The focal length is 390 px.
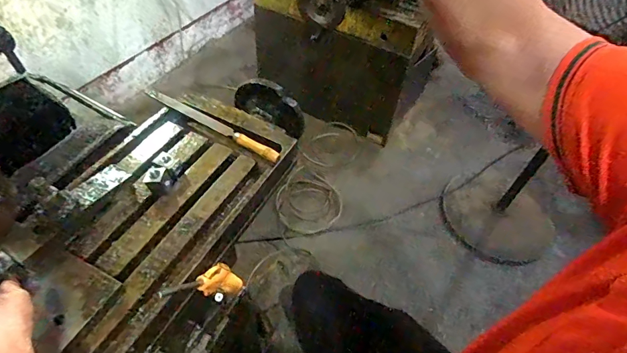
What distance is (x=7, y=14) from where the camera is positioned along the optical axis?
4.437 feet

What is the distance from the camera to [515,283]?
59.62 inches

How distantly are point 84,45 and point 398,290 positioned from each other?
1.68 metres

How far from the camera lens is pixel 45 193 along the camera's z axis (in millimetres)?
453

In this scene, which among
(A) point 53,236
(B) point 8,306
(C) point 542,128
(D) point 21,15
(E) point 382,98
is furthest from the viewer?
(E) point 382,98

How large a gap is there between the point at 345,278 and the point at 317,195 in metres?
0.37

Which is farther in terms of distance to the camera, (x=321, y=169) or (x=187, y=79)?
(x=187, y=79)

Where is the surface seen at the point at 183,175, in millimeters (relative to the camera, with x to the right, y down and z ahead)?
(-195, -2, 583)

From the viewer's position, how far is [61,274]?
45.7 centimetres

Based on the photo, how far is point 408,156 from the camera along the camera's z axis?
189.2 cm

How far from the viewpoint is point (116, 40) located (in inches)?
71.40

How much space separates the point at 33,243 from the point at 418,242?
139.9 cm

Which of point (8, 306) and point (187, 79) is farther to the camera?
point (187, 79)

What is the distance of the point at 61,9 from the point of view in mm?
1536

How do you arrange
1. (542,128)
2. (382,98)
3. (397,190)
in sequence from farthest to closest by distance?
(382,98)
(397,190)
(542,128)

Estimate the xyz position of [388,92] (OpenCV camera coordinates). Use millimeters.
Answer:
(395, -439, 2040)

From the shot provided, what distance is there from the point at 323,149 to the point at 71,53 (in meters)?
1.20

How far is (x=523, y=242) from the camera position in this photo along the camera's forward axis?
62.62 inches

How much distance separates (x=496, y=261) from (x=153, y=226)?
142.3 centimetres

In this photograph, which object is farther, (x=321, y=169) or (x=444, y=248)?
(x=321, y=169)

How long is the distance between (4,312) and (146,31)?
1868 mm

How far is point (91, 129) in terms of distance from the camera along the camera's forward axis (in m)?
0.61

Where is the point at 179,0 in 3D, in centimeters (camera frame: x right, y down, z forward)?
(-70.1, -92.5, 204.2)
